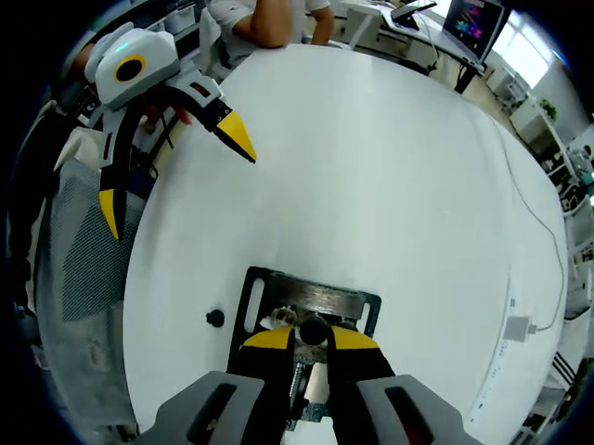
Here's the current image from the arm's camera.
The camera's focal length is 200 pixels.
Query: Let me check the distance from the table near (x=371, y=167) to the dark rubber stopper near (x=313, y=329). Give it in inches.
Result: My estimate is 7.6 inches.
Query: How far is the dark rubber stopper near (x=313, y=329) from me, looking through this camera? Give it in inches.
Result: That's 4.5 inches.
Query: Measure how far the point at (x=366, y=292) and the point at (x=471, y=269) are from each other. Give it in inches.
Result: The distance is about 6.4 inches.
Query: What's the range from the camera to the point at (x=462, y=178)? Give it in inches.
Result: Around 8.9 inches.
